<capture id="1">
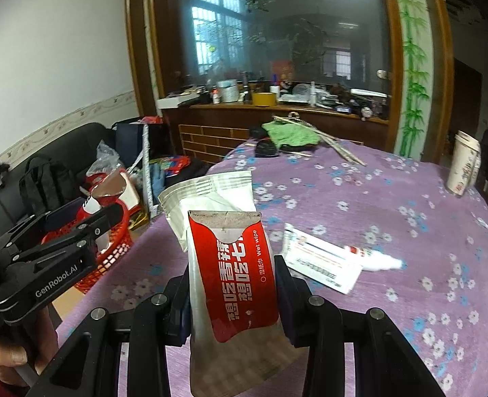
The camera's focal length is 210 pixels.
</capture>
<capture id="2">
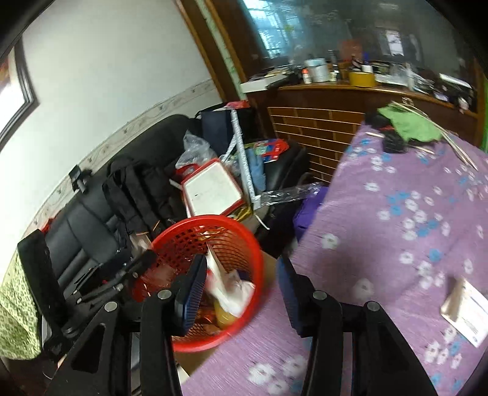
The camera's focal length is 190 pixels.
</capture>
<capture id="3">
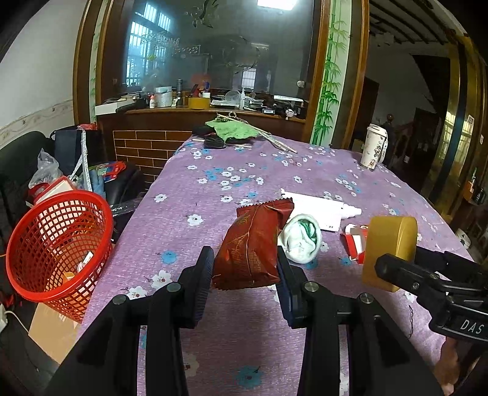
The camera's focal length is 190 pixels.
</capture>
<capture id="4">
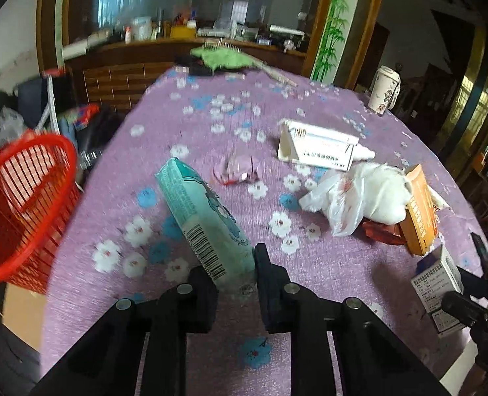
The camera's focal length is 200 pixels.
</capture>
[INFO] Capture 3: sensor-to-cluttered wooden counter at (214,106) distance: 828 mm
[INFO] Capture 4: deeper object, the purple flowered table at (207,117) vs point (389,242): the purple flowered table at (207,117)
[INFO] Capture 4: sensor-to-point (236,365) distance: 102 mm
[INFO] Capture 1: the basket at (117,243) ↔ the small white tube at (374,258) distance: 377 mm
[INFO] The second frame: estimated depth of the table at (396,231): 195 mm
